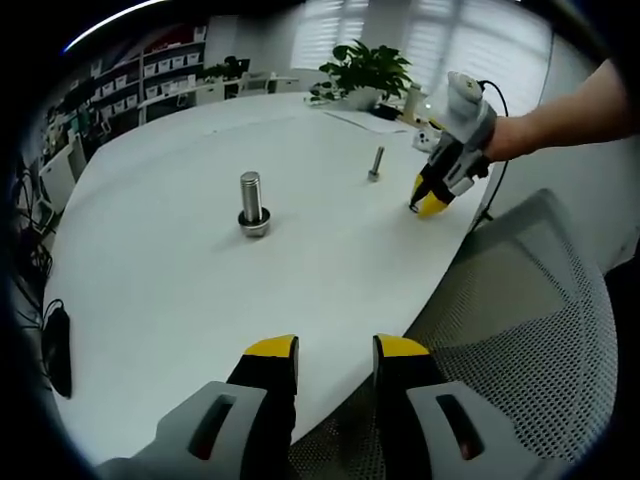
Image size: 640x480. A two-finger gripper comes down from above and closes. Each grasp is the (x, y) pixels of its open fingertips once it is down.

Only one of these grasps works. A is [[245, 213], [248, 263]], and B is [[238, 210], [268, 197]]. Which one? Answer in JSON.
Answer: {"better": "B", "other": "misses"}

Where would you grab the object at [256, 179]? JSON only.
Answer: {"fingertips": [[235, 213], [269, 193]]}

